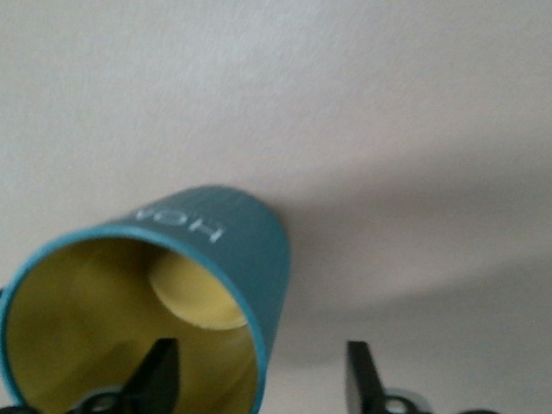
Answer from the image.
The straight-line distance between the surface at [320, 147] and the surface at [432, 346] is 113mm.
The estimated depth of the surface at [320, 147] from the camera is 211mm.
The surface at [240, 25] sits 206mm from the camera.
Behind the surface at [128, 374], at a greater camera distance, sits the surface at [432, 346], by 39mm.
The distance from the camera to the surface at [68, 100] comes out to 225mm.
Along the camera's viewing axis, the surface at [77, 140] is 228mm out.
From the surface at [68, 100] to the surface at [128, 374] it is 134mm.
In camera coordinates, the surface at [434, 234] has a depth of 211mm.
